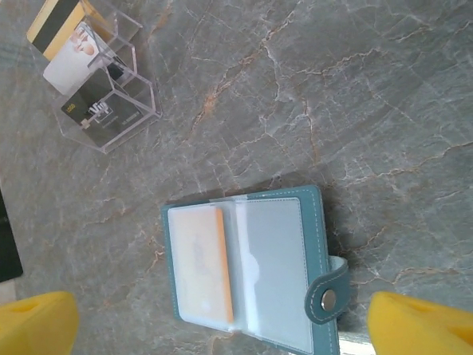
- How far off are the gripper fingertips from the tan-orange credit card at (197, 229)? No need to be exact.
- The tan-orange credit card at (197, 229) is 15 centimeters away.
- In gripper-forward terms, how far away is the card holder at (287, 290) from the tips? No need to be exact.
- About 8 centimeters, forward only.
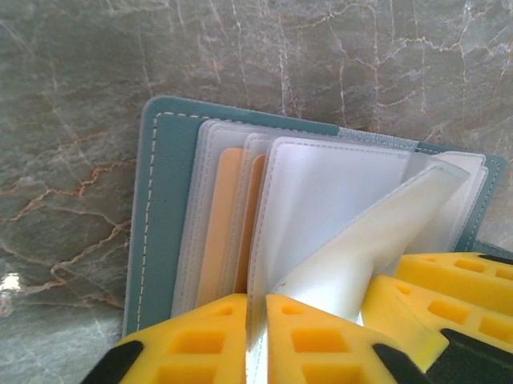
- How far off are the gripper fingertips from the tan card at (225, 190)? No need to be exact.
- The tan card at (225, 190) is 4 centimeters away.
